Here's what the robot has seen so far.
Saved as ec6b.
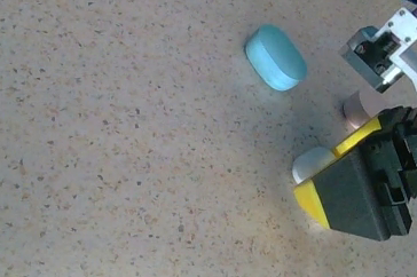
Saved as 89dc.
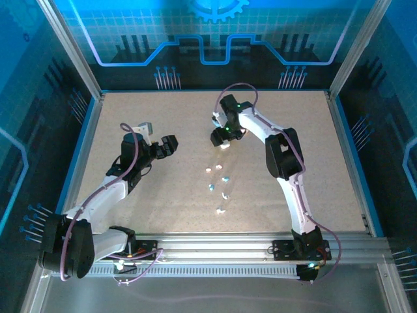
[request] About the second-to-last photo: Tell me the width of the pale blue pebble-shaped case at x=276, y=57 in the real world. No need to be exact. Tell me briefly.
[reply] Around 0.06 metres, I'd say.
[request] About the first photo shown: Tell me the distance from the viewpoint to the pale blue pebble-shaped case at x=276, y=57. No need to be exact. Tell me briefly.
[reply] Looks like 0.38 metres.
